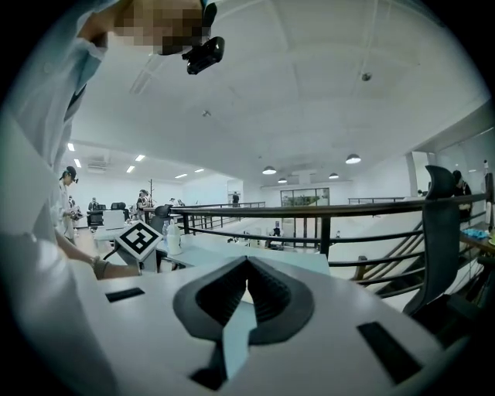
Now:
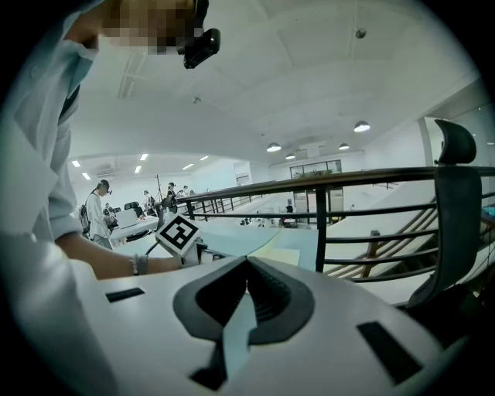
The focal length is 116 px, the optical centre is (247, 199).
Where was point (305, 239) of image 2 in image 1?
[315, 262]
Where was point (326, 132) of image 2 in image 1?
[318, 161]
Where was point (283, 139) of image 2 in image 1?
[277, 163]
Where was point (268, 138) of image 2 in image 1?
[265, 161]
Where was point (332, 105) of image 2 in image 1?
[328, 137]
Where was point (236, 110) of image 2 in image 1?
[239, 130]
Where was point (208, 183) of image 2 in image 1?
[198, 196]
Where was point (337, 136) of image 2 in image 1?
[328, 166]
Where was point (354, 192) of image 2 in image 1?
[341, 219]
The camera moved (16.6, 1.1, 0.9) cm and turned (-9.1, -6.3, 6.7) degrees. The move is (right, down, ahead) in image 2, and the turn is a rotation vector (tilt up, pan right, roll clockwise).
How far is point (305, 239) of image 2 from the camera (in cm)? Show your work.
Match in image 1: (315, 262)
Lens distortion: too large to triangulate
Depth ≈ 49.8 cm
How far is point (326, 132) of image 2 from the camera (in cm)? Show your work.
Match in image 1: (318, 161)
Lens distortion: too large to triangulate
Depth ≈ 498.8 cm
